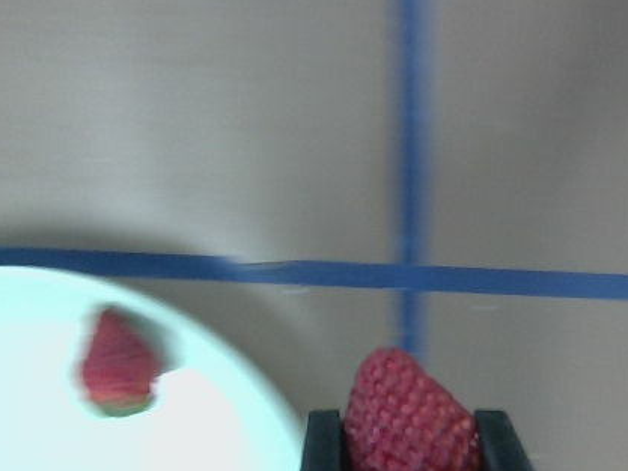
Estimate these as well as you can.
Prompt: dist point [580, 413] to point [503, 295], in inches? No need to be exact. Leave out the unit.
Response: 2

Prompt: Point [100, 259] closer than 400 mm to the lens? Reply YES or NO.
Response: YES.

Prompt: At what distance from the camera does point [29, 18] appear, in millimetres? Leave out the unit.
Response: 228

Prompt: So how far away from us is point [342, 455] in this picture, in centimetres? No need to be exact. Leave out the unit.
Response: 15

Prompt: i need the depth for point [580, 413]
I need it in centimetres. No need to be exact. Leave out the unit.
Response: 25

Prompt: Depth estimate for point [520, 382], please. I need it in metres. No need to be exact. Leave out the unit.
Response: 0.25

